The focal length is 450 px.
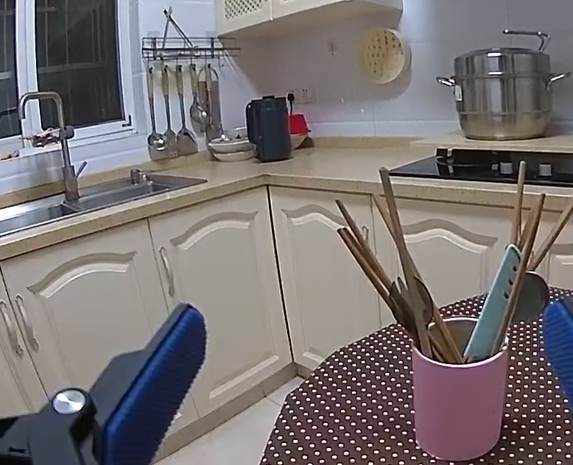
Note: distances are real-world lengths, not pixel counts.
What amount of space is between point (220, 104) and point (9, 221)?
3.517 feet

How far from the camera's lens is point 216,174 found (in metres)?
1.466

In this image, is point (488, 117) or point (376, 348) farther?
point (488, 117)

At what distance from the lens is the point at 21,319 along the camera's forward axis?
910mm

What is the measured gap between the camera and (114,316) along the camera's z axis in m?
1.092

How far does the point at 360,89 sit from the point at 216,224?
0.842m

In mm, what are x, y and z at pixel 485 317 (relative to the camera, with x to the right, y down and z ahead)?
(149, 68, 318)

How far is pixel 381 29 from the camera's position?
1533mm

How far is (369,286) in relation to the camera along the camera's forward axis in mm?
1210

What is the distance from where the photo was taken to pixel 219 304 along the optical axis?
4.357 feet

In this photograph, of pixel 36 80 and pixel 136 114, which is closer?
pixel 36 80

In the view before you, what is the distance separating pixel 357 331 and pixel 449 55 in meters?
0.971

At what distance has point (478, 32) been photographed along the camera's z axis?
1.293 m

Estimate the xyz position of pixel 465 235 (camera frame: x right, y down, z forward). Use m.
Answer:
(0.398, 0.012, 0.959)

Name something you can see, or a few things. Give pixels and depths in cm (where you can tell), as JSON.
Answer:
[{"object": "hob", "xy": [538, 170], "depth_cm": 89.3}, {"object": "pink cup", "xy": [461, 409], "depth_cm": 31.8}, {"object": "beige kitchen counter", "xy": [295, 170], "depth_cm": 139.9}, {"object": "light teal utensil", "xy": [494, 306], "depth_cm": 31.4}, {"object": "sink", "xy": [74, 207]}, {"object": "steel pot", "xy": [505, 96], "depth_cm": 98.6}]

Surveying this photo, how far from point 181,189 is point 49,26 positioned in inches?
34.18

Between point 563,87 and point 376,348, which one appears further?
point 563,87

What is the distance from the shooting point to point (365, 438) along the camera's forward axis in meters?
0.390
